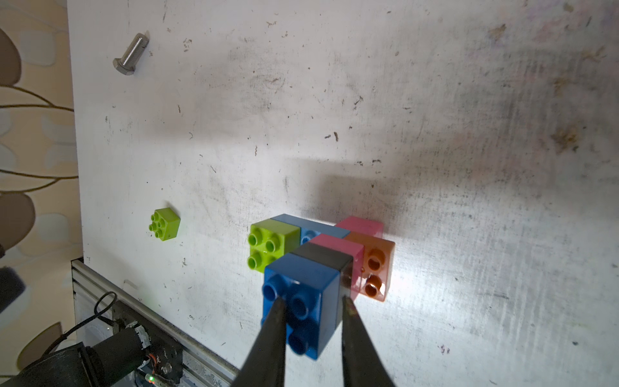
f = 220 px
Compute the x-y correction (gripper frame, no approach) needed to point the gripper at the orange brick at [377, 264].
To line the gripper up with the orange brick at [377, 264] in its own frame, it should move 4.3 centimetres right and 2.2 centimetres down.
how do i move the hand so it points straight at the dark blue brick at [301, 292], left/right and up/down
It needs 0.6 centimetres left and 0.5 centimetres up.
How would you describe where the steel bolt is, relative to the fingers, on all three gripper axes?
It's 27.7 centimetres left, 11.0 centimetres up and 30.6 centimetres forward.
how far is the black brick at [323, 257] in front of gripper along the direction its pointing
About 3.3 centimetres, forward only.
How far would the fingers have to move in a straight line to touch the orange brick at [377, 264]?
Roughly 6.9 centimetres.
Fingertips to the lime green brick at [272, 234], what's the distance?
8.4 centimetres, roughly.
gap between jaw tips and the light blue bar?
It measures 9.4 centimetres.
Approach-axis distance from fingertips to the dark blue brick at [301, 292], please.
Roughly 0.5 centimetres ahead of the tips.
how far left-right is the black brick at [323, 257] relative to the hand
0.5 centimetres right, roughly.
